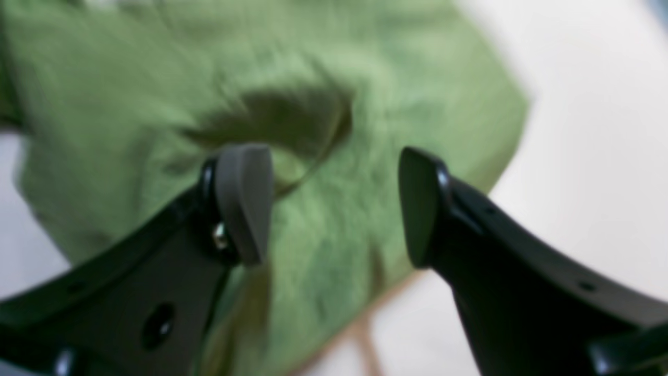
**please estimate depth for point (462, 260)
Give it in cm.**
The z-distance from the camera to point (462, 260) is 7.7 cm.

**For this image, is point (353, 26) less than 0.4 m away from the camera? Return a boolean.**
True

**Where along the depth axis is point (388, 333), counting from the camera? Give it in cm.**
From the lens, point (388, 333) is about 19.7 cm away.

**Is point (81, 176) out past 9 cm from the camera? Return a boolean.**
True

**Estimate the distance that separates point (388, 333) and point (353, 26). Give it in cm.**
Between point (388, 333) and point (353, 26), the distance is 22.3 cm.

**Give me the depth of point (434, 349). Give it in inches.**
The range from the camera to point (434, 349) is 7.9 in.

